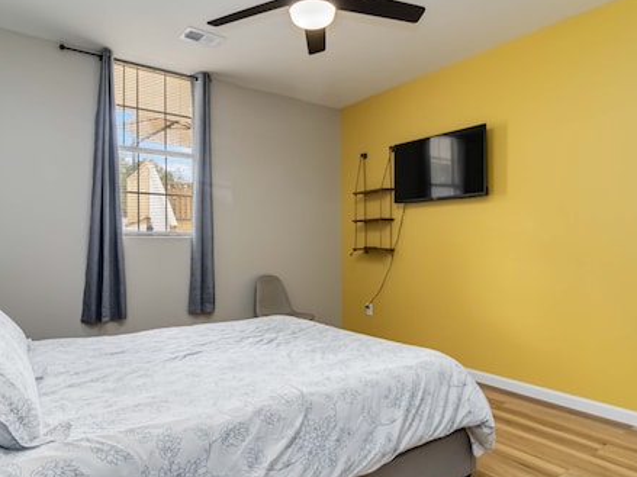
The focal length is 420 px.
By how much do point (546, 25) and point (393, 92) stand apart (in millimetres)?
1487

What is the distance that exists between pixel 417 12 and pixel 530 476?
255cm

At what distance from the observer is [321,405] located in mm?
1471

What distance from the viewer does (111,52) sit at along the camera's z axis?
3532 mm

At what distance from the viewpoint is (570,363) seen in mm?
3117

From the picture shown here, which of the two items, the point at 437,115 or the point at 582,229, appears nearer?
the point at 582,229

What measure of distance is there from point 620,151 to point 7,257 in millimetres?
4455

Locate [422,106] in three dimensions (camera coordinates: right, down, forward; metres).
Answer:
(1.00, -1.26, 4.21)

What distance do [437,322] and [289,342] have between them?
2137 millimetres

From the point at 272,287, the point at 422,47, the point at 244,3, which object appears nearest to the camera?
the point at 244,3

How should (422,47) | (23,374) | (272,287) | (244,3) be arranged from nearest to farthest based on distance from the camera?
(23,374)
(244,3)
(422,47)
(272,287)

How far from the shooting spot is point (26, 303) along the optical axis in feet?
10.3

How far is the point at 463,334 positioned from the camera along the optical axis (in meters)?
3.79

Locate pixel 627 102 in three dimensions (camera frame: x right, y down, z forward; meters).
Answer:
(2.04, -0.89, 2.96)

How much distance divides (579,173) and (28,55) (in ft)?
13.9

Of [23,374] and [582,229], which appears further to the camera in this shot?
[582,229]

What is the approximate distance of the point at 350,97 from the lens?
4792 millimetres

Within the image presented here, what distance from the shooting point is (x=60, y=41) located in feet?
11.1

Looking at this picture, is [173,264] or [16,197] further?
[173,264]

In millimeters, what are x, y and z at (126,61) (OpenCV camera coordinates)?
(-1688, -1542, 3734)

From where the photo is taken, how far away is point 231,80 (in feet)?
13.9

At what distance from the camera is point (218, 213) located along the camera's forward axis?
13.6ft

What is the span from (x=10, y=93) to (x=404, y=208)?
351 cm
